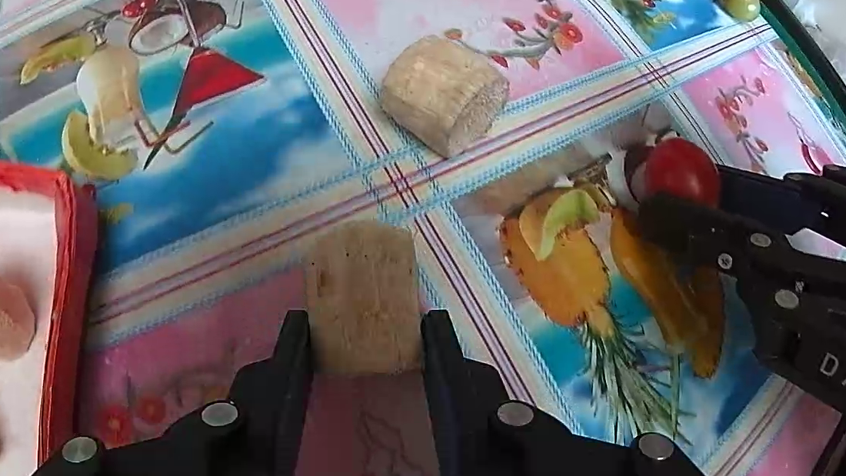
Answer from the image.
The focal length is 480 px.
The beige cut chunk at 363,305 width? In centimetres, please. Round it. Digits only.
3
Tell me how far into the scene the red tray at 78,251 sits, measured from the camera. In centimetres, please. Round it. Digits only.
11
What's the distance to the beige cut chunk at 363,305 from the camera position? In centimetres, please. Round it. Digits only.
11
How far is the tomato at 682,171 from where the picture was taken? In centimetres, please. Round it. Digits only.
13
